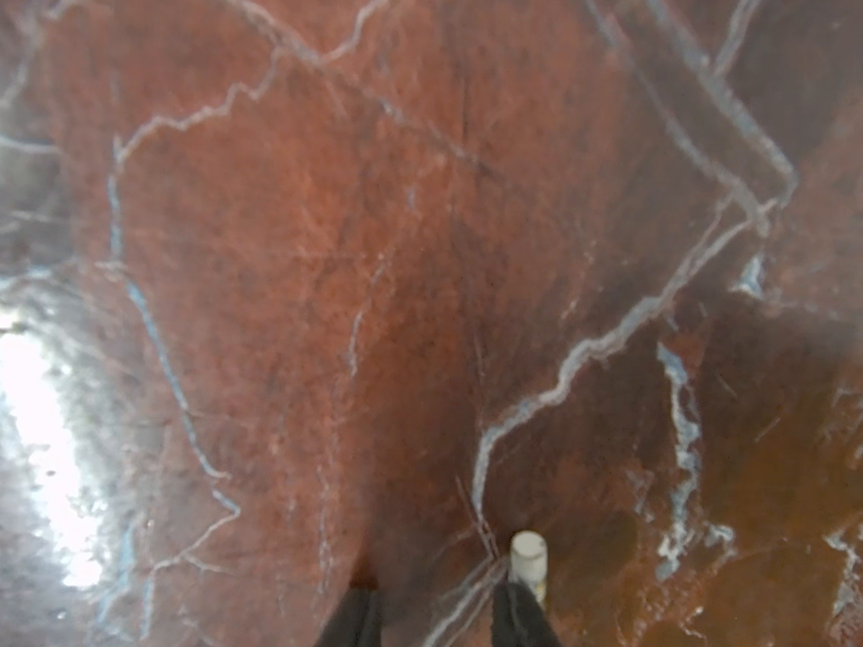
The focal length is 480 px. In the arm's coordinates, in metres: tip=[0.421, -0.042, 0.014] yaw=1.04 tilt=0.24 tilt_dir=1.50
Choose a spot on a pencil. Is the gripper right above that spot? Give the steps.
Pencil: pixel (527, 554)
Spot straight below the gripper: (432, 592)
Gap right in the picture ≈ 0.019 m
Gap up in the picture ≈ 0.008 m
Picture right, in the arm's axes = (cos(yaw), sin(yaw)) = (cos(1.04), sin(1.04)) = (0.506, 0.862)
Picture up, in the arm's axes = (-sin(yaw), cos(yaw)) = (-0.862, 0.506)
Move = gap right × picture right + gap up × picture up = 0.019 × (0.506, 0.862) + 0.008 × (-0.862, 0.506) = (0.003, 0.020) m
Target = tip + move = (0.421, -0.042) + (0.003, 0.020) = (0.424, -0.022) m
Length of the move = √(0.003² + 0.020²) = 0.02022 m
Lined up (within 0.02 m)? 0.02022 ≥ 0.02, so no
